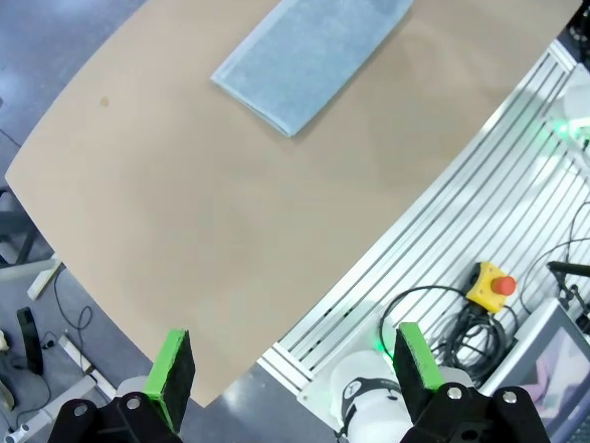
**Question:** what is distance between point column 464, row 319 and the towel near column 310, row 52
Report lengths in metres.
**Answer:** About 0.573 metres

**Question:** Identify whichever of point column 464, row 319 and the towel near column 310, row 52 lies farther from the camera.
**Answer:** Point column 464, row 319

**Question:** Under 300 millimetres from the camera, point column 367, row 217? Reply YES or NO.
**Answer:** NO

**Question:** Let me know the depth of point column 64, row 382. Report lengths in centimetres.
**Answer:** About 145.2 centimetres

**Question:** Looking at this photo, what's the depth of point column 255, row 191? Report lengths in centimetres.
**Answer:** About 55.8 centimetres

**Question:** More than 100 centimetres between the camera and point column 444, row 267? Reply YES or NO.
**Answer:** NO

